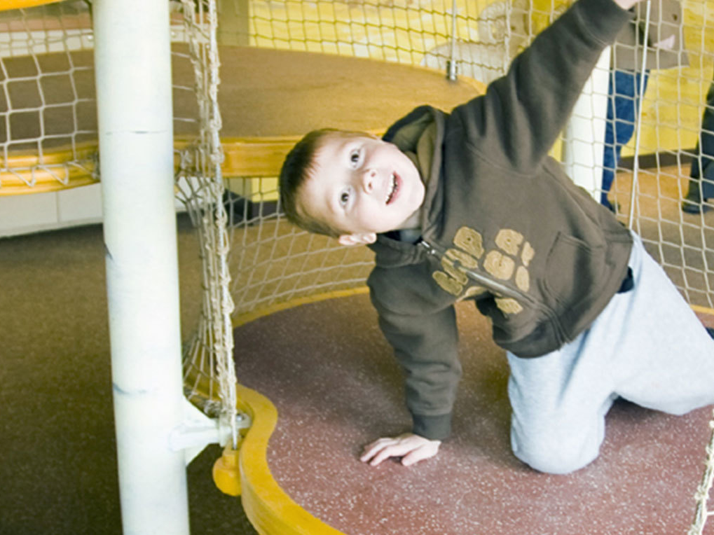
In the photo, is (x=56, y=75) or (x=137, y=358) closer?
(x=137, y=358)

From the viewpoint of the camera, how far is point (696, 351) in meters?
1.21

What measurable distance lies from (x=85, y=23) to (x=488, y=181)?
1.69 m

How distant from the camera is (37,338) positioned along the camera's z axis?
218cm

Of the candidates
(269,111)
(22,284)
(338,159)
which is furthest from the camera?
(22,284)

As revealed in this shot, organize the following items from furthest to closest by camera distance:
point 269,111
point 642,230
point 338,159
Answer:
point 642,230 → point 269,111 → point 338,159

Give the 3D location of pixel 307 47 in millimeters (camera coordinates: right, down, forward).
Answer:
(-118, -526, 2684)

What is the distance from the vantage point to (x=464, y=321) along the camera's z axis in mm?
1571

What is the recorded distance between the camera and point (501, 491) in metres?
1.09

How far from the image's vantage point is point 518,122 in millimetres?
1036

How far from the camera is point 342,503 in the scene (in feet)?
3.43

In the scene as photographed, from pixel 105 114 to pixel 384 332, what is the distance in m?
0.36

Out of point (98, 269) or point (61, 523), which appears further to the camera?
point (98, 269)

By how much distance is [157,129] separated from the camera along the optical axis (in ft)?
3.53

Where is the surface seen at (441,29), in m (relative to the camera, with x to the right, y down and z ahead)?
(0.23, -0.65, 3.08)

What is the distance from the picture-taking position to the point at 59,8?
265cm

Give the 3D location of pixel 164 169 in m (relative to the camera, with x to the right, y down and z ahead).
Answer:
(-0.19, -0.10, 1.10)

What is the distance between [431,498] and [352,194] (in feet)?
0.99

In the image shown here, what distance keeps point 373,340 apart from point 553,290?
0.38 m

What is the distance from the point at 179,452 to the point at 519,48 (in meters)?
2.10

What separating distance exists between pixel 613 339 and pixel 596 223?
0.41 feet

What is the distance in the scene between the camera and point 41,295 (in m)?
2.41
